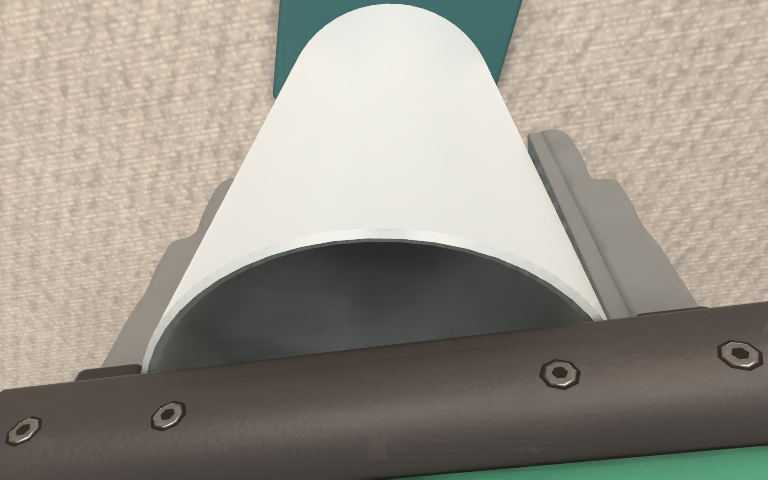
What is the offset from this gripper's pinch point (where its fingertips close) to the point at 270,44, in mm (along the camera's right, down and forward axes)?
(-68, -98, 172)

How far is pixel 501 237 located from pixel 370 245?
0.117 metres

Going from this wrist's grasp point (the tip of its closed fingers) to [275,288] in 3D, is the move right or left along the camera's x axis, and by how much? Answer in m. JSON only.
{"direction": "left", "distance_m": 0.030}

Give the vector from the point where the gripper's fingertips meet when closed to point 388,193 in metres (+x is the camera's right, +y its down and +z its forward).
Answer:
(-0.002, 0.009, -0.086)

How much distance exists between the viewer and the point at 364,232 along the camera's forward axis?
7.1 cm

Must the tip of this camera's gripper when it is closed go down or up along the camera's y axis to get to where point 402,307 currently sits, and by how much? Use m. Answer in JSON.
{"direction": "down", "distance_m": 0.035}

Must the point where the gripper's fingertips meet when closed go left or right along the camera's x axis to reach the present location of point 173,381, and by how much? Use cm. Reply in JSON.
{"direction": "left", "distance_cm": 3.2}

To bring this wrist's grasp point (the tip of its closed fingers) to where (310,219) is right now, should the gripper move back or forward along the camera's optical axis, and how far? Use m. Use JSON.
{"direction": "back", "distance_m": 0.089}

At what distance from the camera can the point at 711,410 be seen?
6.3cm

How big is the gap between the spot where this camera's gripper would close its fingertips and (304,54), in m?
0.046

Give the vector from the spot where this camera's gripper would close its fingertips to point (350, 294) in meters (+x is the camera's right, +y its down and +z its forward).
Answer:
(-0.012, 0.031, 0.005)

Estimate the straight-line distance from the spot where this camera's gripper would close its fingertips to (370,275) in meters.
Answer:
0.031

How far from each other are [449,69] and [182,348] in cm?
8.2

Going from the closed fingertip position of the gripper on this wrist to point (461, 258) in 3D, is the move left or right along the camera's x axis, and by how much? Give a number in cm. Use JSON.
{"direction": "right", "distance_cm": 2.1}

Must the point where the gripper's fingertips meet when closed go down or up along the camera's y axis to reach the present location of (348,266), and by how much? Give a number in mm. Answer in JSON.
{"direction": "down", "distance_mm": 23}

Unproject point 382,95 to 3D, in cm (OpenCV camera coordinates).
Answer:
(0.0, -2.7, 11.0)

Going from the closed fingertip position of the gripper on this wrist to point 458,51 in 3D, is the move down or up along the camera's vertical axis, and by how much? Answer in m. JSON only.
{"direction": "up", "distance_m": 0.034}

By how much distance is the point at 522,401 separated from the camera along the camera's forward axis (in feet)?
0.224

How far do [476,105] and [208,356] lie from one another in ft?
0.241

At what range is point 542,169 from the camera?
0.138 meters
